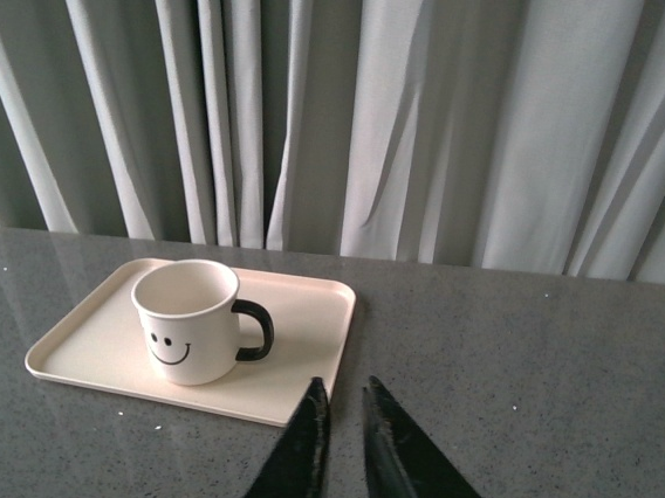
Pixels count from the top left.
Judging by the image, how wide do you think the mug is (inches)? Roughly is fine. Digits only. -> 4
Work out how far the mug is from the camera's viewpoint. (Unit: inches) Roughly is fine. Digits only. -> 18
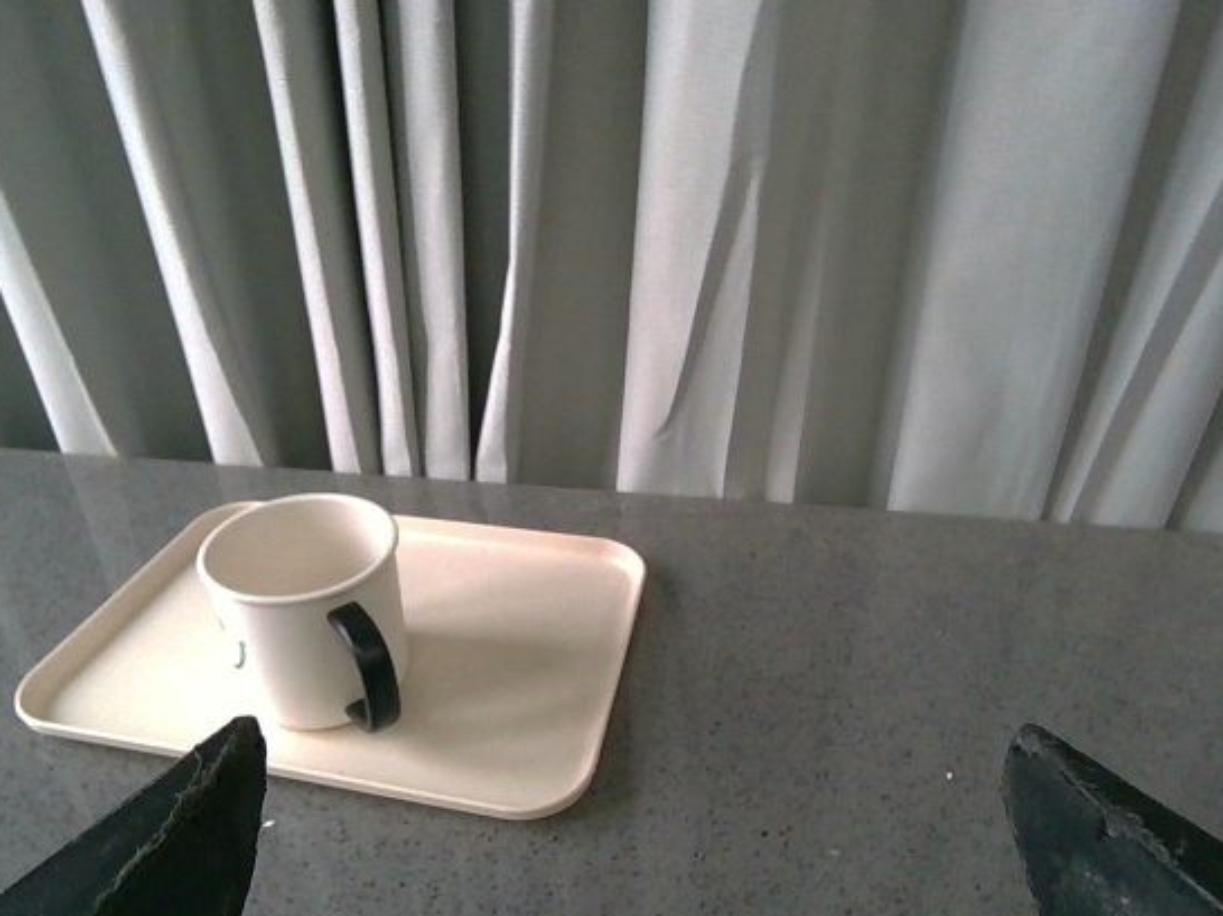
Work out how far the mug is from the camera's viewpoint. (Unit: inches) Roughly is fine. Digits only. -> 18
